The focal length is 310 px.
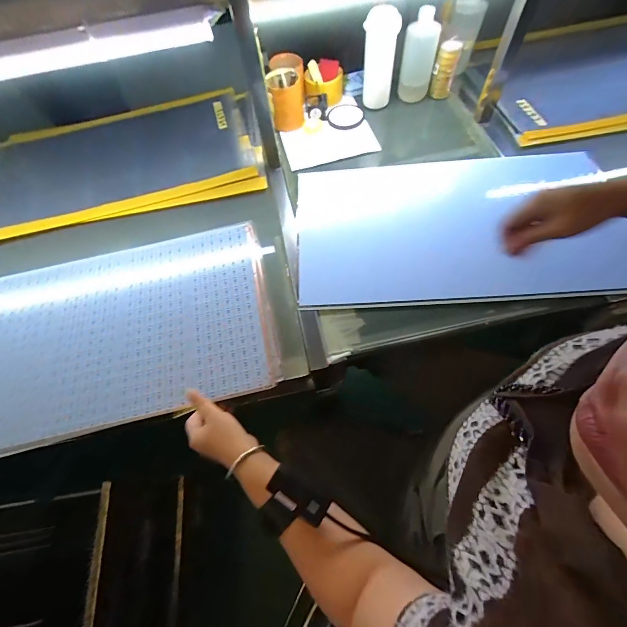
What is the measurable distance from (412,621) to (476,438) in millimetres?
140

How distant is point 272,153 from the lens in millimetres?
679

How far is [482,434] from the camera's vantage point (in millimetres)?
262

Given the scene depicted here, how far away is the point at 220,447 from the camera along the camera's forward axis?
1.335 feet

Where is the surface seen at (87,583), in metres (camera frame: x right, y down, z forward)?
(-0.390, 0.464, 0.535)

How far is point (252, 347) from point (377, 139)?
0.569 meters

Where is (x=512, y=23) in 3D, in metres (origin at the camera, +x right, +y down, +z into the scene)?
(0.442, -0.643, 0.688)

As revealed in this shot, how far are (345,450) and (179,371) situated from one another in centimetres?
34.6

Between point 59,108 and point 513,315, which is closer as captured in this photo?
point 513,315

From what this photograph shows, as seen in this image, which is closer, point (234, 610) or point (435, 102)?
point (234, 610)

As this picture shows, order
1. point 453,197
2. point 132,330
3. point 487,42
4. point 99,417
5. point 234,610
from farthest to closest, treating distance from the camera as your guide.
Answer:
point 487,42 > point 453,197 > point 234,610 > point 132,330 > point 99,417

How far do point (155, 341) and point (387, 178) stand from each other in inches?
24.02

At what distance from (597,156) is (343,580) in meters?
1.044

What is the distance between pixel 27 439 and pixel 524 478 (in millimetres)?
638

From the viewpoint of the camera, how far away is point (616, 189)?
1.104 feet

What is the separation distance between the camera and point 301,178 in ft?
2.354

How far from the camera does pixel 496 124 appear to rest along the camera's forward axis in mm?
749

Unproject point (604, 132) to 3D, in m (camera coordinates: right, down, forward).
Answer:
(0.672, -0.419, 0.718)

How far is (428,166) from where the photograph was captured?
2.306 feet

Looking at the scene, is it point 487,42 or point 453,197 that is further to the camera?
point 487,42

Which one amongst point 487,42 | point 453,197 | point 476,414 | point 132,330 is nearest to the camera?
point 476,414

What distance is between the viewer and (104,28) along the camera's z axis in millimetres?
443

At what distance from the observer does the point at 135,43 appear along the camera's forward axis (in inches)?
18.00
